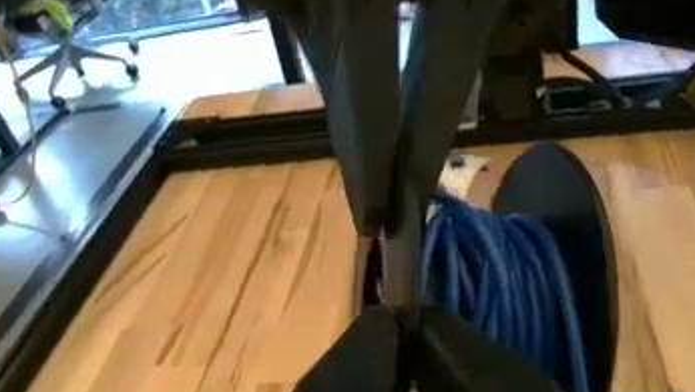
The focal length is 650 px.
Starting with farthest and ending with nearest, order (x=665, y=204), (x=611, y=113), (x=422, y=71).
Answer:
(x=611, y=113) → (x=665, y=204) → (x=422, y=71)

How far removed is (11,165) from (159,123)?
67.7 centimetres

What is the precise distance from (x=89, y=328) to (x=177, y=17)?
325.5 centimetres

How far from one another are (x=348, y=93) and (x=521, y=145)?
50.2 centimetres

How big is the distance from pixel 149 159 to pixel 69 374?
27.5 cm

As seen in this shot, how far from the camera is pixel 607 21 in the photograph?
18.3 centimetres

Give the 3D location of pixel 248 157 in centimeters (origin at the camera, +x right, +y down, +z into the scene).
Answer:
(-10.4, -3.9, 67.5)

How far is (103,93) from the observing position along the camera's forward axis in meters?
3.281

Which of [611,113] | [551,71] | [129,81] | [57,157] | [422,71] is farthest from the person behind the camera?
[129,81]

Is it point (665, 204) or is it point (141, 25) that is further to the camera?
point (141, 25)

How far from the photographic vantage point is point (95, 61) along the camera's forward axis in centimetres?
344.5

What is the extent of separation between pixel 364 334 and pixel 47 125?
3.357 metres

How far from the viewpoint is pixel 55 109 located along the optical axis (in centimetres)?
318.6

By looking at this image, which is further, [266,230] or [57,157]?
[57,157]

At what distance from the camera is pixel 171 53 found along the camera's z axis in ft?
11.439

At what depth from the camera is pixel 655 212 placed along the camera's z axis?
493 mm

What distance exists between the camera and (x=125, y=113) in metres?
3.041

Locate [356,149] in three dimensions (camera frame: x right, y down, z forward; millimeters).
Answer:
(2, -8, 119)

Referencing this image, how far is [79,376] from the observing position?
0.476 meters

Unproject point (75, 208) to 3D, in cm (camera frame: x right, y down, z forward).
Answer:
(-102.5, 4.6, 241.8)

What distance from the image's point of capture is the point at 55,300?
53.1 cm

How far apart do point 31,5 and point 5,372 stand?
2.948 m

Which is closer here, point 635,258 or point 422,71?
point 422,71
